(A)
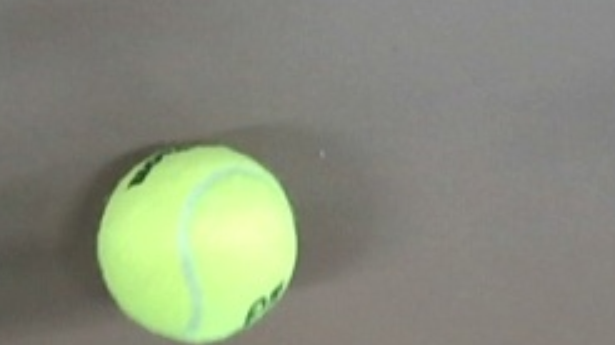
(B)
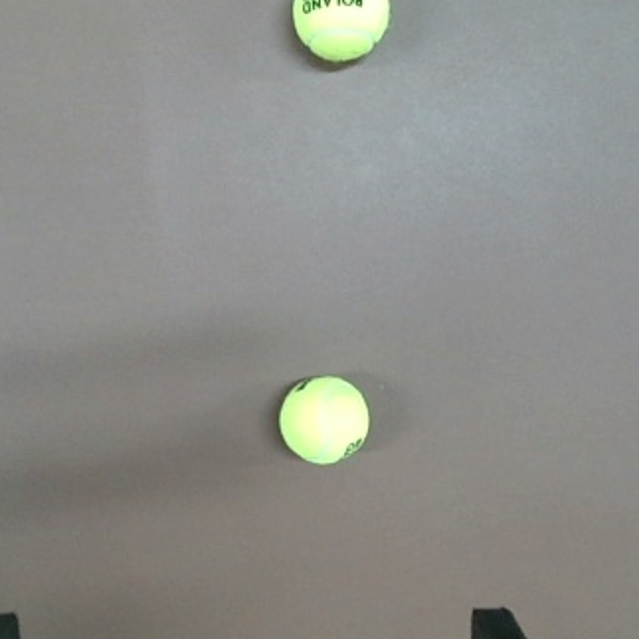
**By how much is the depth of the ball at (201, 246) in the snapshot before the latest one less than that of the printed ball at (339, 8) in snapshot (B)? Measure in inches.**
7.9

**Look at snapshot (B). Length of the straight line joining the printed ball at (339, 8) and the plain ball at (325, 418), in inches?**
11.5

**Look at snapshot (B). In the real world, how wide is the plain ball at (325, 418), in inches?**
2.9

